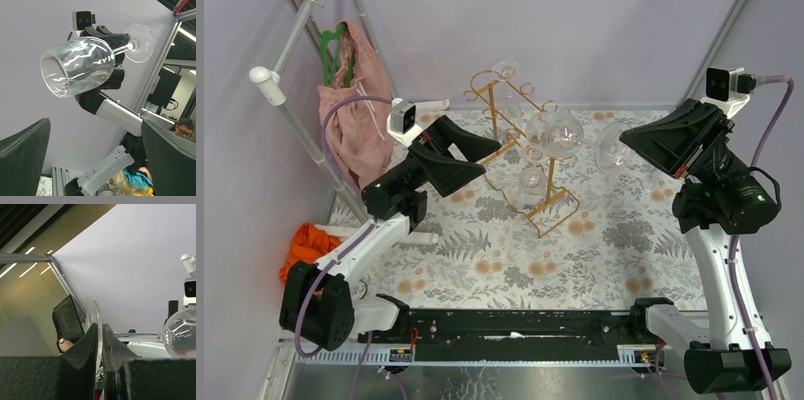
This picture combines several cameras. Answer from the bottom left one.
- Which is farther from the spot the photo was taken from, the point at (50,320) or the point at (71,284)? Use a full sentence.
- Depth comparison of the point at (50,320) and the point at (71,284): the farther is the point at (50,320).
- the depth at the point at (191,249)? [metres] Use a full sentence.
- From the lens, the point at (191,249) is about 0.757 meters away.
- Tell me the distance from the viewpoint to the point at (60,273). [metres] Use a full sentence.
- The depth of the point at (60,273) is 0.947 meters.
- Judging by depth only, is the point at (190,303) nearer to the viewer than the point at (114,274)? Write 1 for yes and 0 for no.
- 1
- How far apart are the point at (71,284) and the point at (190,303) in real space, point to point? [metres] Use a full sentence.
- The point at (190,303) lies at a distance from the point at (71,284) of about 0.666 meters.
